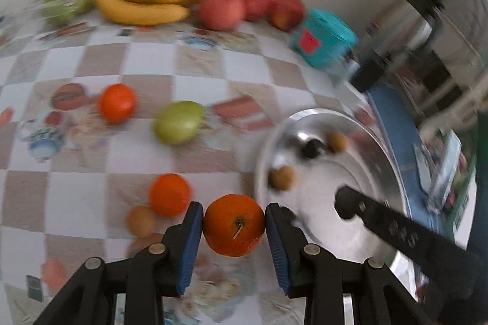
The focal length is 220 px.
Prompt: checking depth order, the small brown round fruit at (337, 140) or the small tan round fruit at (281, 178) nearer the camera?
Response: The closer one is the small tan round fruit.

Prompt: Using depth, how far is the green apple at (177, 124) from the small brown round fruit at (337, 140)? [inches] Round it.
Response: I get 8 in.

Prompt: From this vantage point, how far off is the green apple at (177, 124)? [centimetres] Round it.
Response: I'd estimate 19 cm.

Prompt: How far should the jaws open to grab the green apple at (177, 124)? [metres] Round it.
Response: It's about 0.04 m across.

